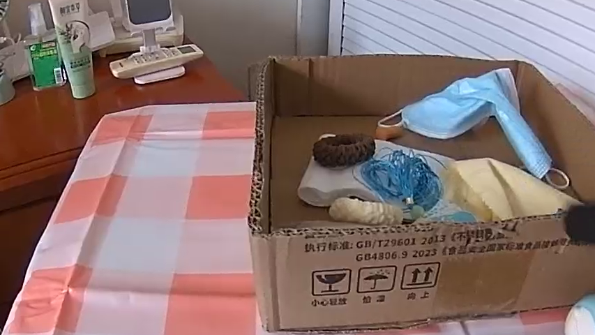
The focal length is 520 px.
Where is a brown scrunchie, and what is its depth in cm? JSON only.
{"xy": [335, 152], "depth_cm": 37.6}
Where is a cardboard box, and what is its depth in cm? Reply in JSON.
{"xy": [412, 275], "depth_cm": 27.5}
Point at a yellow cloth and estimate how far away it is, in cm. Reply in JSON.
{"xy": [494, 190], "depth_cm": 35.5}
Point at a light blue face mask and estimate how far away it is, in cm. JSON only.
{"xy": [447, 114], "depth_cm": 41.3}
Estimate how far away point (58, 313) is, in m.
0.303
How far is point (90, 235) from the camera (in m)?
0.362
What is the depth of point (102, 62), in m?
0.768
